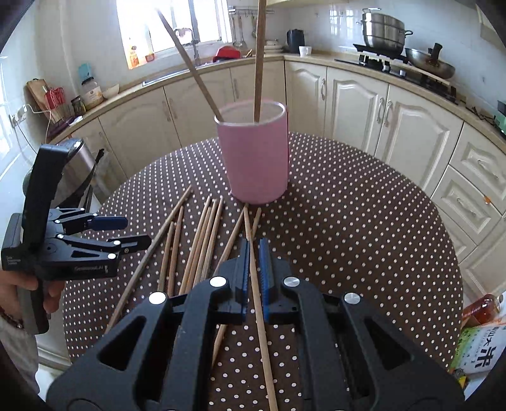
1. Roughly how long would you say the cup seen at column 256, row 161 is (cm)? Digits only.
13.7
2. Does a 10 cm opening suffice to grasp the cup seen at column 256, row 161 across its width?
Yes.
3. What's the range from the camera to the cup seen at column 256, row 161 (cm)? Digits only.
20.8
